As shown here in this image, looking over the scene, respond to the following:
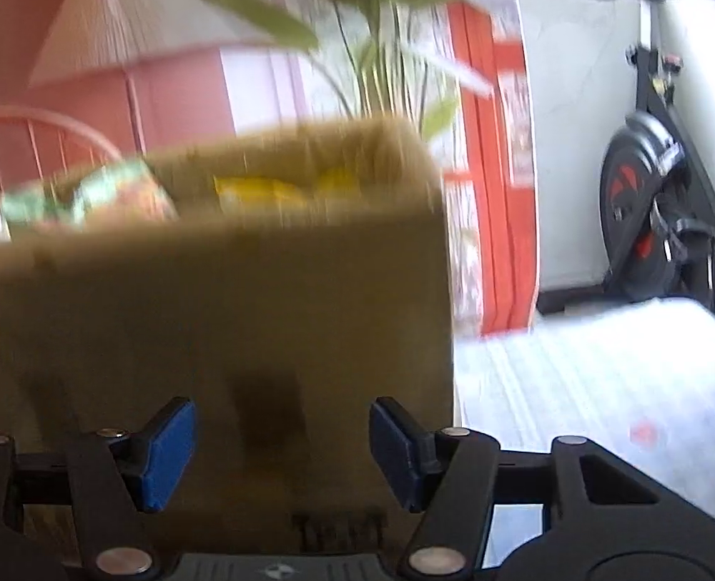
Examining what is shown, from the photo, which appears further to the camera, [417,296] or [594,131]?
[594,131]

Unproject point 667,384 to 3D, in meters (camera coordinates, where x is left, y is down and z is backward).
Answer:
(-0.260, 0.078, -0.386)

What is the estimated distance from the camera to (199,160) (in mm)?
374

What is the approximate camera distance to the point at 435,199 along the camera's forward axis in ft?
0.591

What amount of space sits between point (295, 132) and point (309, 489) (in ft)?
0.808

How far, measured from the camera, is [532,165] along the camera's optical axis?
2.268ft

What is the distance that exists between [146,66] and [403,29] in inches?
11.83

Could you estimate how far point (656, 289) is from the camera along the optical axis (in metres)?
1.228

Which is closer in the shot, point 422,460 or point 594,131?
point 422,460

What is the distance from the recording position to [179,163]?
1.231ft

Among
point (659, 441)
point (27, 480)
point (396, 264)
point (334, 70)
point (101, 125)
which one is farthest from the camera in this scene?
point (334, 70)

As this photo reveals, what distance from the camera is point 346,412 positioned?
21.4 cm

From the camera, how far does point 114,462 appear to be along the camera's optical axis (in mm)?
78

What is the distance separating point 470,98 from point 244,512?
1.843 ft

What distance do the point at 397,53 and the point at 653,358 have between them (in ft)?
1.411

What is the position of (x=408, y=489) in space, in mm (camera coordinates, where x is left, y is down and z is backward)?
(-11, 38, -97)

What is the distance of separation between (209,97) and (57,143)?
0.184 metres

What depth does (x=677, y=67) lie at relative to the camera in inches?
38.04

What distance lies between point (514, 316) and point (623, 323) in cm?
27.6

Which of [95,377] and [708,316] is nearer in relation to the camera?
[95,377]

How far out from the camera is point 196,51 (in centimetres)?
53.0

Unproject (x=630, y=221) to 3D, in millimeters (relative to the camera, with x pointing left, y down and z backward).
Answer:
(-727, -173, -1270)

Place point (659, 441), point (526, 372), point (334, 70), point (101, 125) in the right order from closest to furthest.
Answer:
point (659, 441), point (526, 372), point (101, 125), point (334, 70)
